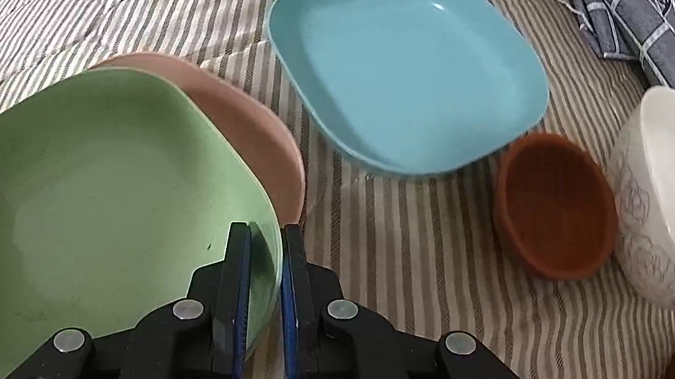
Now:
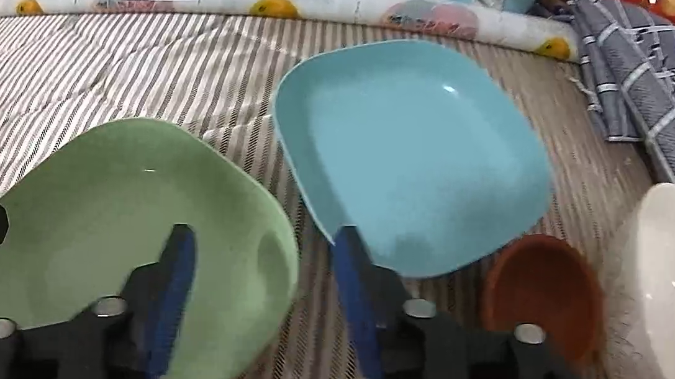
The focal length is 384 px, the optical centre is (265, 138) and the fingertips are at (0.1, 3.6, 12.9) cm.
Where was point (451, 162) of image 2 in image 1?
[447, 73]
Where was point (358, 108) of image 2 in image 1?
[351, 27]
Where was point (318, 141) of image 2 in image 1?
[316, 61]
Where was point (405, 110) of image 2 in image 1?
[398, 27]
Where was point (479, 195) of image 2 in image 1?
[478, 105]
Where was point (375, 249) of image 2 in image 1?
[382, 153]
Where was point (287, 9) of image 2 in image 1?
out of view
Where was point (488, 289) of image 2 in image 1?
[498, 183]
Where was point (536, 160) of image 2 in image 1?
[531, 71]
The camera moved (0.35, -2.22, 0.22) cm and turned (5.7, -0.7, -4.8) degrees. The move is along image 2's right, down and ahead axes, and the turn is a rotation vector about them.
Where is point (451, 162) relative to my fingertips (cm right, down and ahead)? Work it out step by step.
In image 1: (447, 73)
Lens distortion: too large to triangulate
Depth by eye ~ 20.1 cm
Right of the camera ~ 10.6 cm
Down from the camera ~ 1.4 cm
From the fingertips = (right, down, depth) - fingertips = (10.6, 1.4, 20.1) - (0.1, 3.6, 12.9) = (10.5, -2.2, 7.2) cm
If I closed now, would that point be between the fingertips? no
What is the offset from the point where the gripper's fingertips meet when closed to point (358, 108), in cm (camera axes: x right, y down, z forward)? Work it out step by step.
In image 1: (351, 27)
Lens distortion: too large to triangulate
Depth by eye ~ 22.4 cm
Right of the camera ~ 5.6 cm
Down from the camera ~ -1.8 cm
From the fingertips = (right, down, depth) - fingertips = (5.6, -1.8, 22.4) - (0.1, 3.6, 12.9) = (5.5, -5.4, 9.5) cm
If I closed now, would that point be between the fingertips? no
